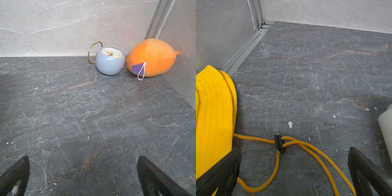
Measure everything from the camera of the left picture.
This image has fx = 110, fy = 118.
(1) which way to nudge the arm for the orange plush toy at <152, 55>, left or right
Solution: Right for the orange plush toy at <152, 55>.
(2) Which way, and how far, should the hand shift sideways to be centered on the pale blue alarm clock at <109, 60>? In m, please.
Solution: Maybe 0.058 m to the right.
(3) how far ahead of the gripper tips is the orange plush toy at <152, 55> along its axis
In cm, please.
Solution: Close to 22.3 cm.
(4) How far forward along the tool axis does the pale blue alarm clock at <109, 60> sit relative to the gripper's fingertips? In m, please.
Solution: 0.250 m forward.
